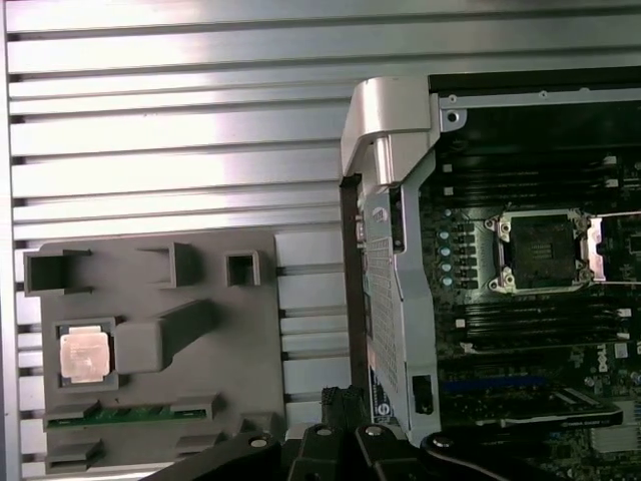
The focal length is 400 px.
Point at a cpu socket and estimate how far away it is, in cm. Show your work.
Location: (539, 256)
Edge pixels: (495, 254), (584, 248)
Span in the image = √((584 - 495)² + (254 - 248)²) = 89 px
Actual span ≈ 8.2 cm
Distance from the camera = focal length × actual span / span in the image = 400 × 8.2 / 89 = 36.9 cm
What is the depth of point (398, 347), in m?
0.222
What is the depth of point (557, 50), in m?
0.380
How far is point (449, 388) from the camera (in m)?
0.345
